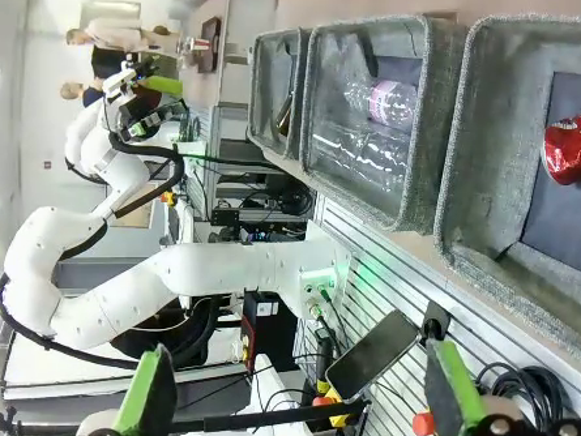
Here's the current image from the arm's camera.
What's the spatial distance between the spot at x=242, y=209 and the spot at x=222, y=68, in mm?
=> ~731 mm
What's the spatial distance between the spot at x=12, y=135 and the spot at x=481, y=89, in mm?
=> ~5528 mm
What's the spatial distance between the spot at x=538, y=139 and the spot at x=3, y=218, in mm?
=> ~5238 mm
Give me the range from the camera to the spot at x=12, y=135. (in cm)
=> ~470.8 cm
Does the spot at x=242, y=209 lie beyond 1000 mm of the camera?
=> yes
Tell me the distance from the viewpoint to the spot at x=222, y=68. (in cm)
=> ~220.6 cm
